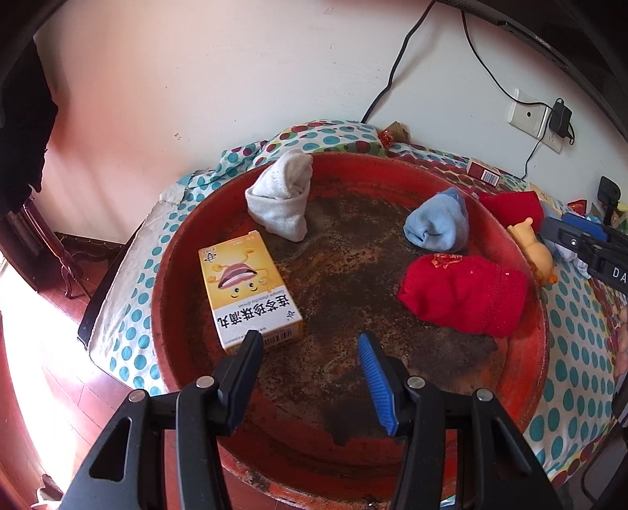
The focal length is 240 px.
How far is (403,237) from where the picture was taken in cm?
22.6

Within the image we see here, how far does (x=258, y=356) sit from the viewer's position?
103 mm

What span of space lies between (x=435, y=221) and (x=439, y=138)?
32.2 centimetres

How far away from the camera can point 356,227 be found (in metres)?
0.234

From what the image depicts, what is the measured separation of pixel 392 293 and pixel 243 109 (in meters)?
0.466

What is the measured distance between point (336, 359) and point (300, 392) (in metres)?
0.033

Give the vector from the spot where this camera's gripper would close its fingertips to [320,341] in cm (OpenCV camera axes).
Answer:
(0.7, 1.4, 3.2)

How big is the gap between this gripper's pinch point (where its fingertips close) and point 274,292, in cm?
3.7

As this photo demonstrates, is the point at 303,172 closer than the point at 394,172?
Yes

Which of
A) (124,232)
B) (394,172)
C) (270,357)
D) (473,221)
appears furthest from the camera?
(124,232)

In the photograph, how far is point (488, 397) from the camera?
0.058 m

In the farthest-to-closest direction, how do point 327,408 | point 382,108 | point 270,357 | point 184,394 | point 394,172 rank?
point 382,108 → point 394,172 → point 270,357 → point 327,408 → point 184,394

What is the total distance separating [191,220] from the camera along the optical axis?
7.21 inches

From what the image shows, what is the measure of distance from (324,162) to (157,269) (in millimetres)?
351

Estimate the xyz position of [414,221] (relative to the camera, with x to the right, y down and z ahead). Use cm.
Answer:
(9.3, -4.5, 19.8)

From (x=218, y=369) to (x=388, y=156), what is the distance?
37.6 centimetres

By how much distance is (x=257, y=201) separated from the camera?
0.184 metres

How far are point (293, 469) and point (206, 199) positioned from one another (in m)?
0.220

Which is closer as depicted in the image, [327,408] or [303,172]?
[327,408]

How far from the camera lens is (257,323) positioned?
13.6cm

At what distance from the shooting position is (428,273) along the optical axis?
0.158 meters

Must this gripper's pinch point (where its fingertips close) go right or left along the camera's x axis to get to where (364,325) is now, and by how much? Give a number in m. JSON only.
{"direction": "right", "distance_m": 0.040}

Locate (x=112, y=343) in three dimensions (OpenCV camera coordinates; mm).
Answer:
(-333, 122, 290)

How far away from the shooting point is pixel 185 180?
49.9 cm

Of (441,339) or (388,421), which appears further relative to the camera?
(441,339)

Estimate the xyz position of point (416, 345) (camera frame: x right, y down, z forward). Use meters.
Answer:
(0.078, 0.054, 0.158)

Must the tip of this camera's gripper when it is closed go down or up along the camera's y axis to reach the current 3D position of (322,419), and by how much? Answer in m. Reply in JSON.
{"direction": "down", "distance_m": 0.056}
